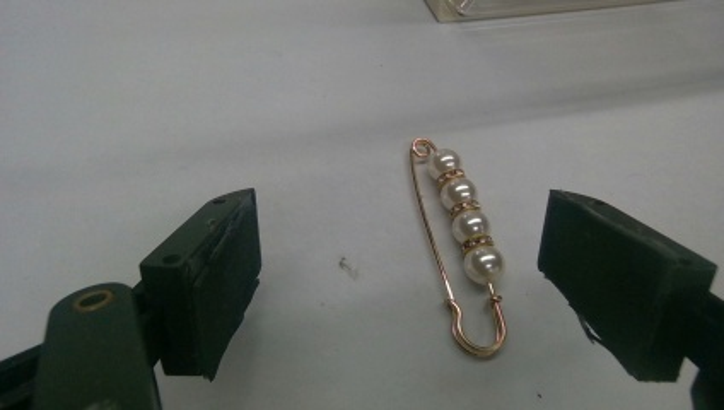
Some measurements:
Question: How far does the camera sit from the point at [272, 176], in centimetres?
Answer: 12.9 centimetres

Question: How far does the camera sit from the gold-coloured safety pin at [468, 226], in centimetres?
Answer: 12.0 centimetres

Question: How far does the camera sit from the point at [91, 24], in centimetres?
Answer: 16.5 centimetres

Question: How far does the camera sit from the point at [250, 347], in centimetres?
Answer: 10.0 centimetres

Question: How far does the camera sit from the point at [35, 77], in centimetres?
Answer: 14.5 centimetres

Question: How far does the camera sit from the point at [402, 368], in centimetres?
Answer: 10.1 centimetres

